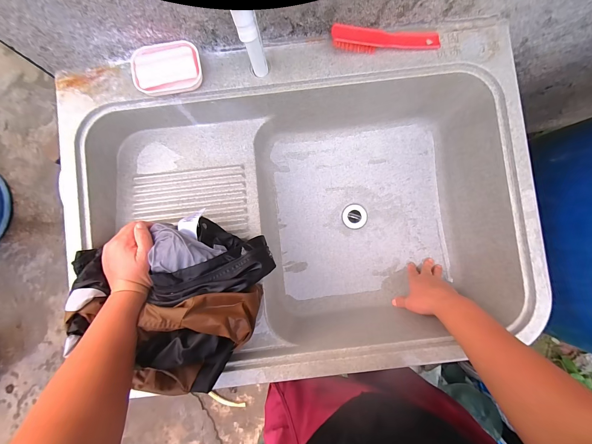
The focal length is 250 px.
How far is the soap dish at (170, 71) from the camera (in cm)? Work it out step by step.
Opposite edges: (131, 74), (200, 63)
Real size across the line of sight ≈ 11.5 cm
Size in pixels = √((200 − 131)² + (74 − 63)²) = 70 px
Distance = focal length × real size / size in pixels = 250 × 11.5 / 70 = 41.1 cm
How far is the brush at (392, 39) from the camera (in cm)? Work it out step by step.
Opposite edges: (331, 36), (440, 45)
Real size across the line of sight ≈ 18.2 cm
Size in pixels = √((440 − 331)² + (45 − 36)²) = 109 px
Distance = focal length × real size / size in pixels = 250 × 18.2 / 109 = 41.7 cm
